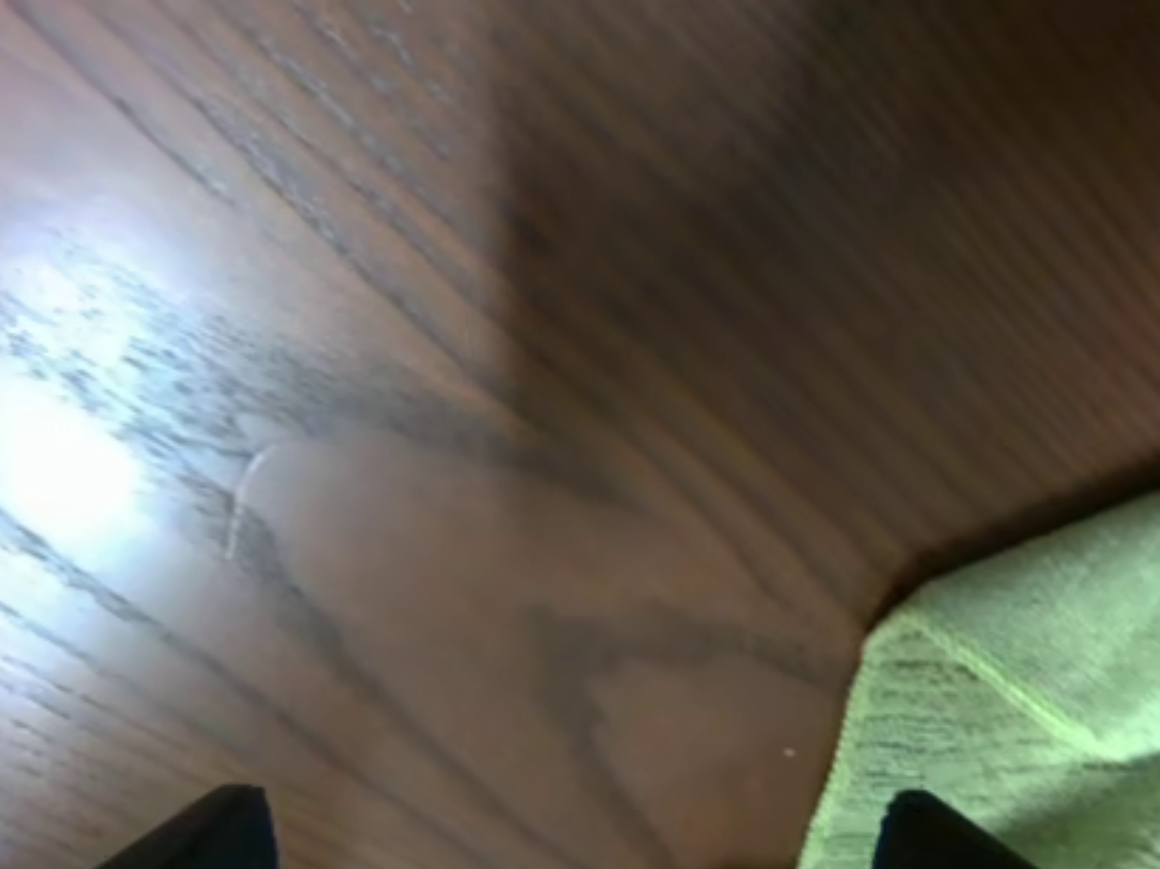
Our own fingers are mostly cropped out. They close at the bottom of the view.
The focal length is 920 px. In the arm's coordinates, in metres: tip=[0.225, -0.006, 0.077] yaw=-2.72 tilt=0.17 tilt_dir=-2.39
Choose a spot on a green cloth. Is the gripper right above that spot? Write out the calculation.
Green cloth: at (1127, 689)
Going straight down, the gripper lands at: (485, 502)
Error right in the image ≈ 0.152 m
Error up in the image ≈ -0.056 m
Image right, in the arm's axes = (cos(yaw), sin(yaw)) = (cos(-2.72), sin(-2.72)) = (-0.912, -0.409)
Image up, in the arm's axes = (-sin(yaw), cos(yaw)) = (0.409, -0.912)
Move = error right · image right + error up · image up = 0.152 · (-0.912, -0.409) + (-0.056) · (0.409, -0.912) = (-0.162, -0.011) m
New position = tip + move = (0.225, -0.006) + (-0.162, -0.011) = (0.063, -0.017) m
Distance to move = √((-0.162)² + (-0.011)²) = 0.162 m
Lined up (within 0.02 m)? 0.162 ≥ 0.02, so no
